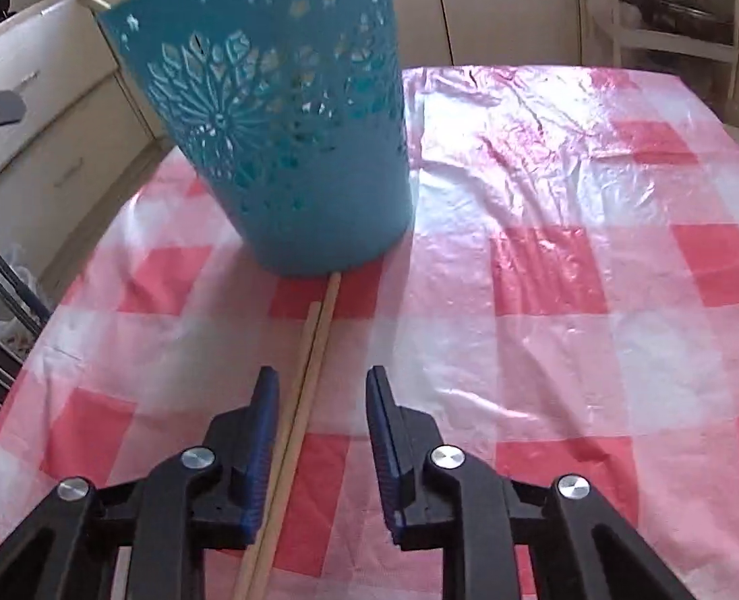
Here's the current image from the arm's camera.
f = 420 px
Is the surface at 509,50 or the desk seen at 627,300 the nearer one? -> The desk seen at 627,300
